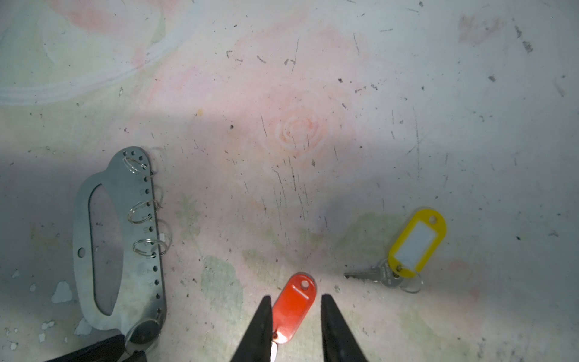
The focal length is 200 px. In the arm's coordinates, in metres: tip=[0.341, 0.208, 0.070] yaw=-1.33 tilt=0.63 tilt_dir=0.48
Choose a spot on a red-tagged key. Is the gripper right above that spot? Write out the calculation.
Red-tagged key: pixel (296, 298)
Going straight down, the gripper lands at: (305, 274)
Error right in the picture ≈ -0.007 m
Error up in the picture ≈ -0.015 m
Picture right, in the arm's axes = (cos(yaw), sin(yaw)) = (cos(-1.33), sin(-1.33)) = (0.238, -0.971)
Picture up, in the arm's axes = (-sin(yaw), cos(yaw)) = (0.971, 0.238)
Move = error right · picture right + error up · picture up = -0.007 · (0.238, -0.971) + (-0.015) · (0.971, 0.238) = (-0.016, 0.003) m
Goal = tip + move = (0.341, 0.208) + (-0.016, 0.003) = (0.325, 0.211) m
Length of the move = √((-0.016)² + 0.003²) = 0.016 m
Lined up (within 0.02 m)? 0.016 < 0.02, so yes
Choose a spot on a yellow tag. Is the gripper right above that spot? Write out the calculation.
Yellow tag: pixel (423, 234)
Going straight down, the gripper lands at: (305, 274)
Error right in the picture ≈ 0.082 m
Error up in the picture ≈ 0.027 m
Picture right, in the arm's axes = (cos(yaw), sin(yaw)) = (cos(-1.33), sin(-1.33)) = (0.238, -0.971)
Picture up, in the arm's axes = (-sin(yaw), cos(yaw)) = (0.971, 0.238)
Move = error right · picture right + error up · picture up = 0.082 · (0.238, -0.971) + 0.027 · (0.971, 0.238) = (0.046, -0.073) m
Goal = tip + move = (0.341, 0.208) + (0.046, -0.073) = (0.387, 0.135) m
Length of the move = √(0.046² + (-0.073)²) = 0.086 m
Lined up (within 0.02 m)? 0.086 ≥ 0.02, so no
